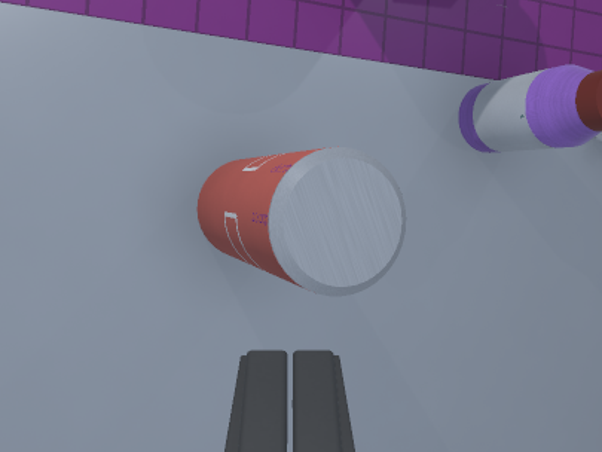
More than 9.3 cm between the camera and the can at [308, 217]? Yes or no? Yes.
Guess how far the bottle at [550, 109] is from the lens. Roughly is fine. Roughly 32 cm.
Report the point-to-point distance between point [186, 143] and the bottle at [550, 109]. Roughly is fine. Roughly 19 cm.
How far from the camera would you say point [393, 344] is? Roughly is fine. Roughly 39 cm.
